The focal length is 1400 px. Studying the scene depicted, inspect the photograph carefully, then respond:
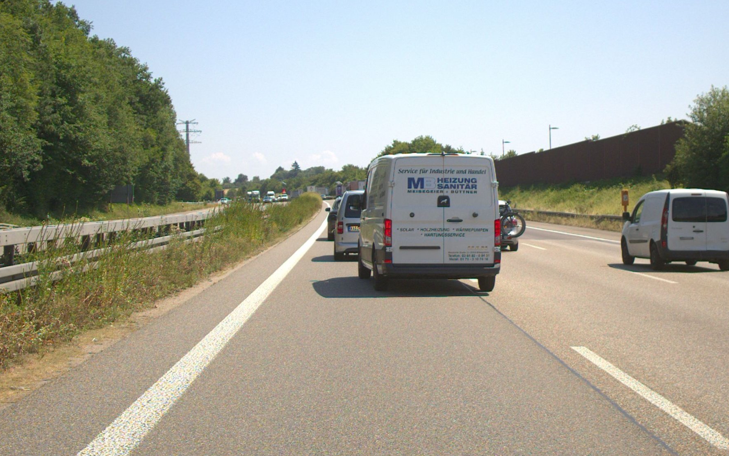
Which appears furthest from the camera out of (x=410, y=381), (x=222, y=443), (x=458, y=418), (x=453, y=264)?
(x=453, y=264)

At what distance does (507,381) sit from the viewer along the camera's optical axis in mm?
12154

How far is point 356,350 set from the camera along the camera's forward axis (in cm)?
1459

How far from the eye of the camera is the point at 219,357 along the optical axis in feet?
45.4

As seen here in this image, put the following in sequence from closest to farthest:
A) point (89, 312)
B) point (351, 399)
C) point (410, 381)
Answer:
point (351, 399)
point (410, 381)
point (89, 312)

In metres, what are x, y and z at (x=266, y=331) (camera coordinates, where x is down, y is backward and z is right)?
(1.21, -16.51, -1.15)

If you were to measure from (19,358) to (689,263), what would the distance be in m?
19.8

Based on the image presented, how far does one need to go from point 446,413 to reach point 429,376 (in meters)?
2.13

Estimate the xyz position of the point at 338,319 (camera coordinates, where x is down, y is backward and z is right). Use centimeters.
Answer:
(119, -1843, -34)

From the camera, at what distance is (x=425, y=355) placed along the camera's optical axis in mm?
14047

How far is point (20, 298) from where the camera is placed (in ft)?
47.5

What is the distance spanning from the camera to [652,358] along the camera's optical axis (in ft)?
45.8

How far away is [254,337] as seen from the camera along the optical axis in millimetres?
15845

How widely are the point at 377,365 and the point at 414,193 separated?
8.49m

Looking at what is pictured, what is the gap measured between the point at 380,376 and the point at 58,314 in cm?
438

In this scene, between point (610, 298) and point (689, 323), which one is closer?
point (689, 323)

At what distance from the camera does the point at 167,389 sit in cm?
1154

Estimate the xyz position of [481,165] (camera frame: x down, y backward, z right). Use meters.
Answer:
(-0.95, -21.56, 1.79)

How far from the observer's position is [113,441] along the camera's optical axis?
9.06 meters

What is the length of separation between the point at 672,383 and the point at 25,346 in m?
6.14

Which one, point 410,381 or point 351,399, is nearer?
point 351,399

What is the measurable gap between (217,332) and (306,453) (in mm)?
7922

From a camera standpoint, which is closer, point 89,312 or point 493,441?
point 493,441
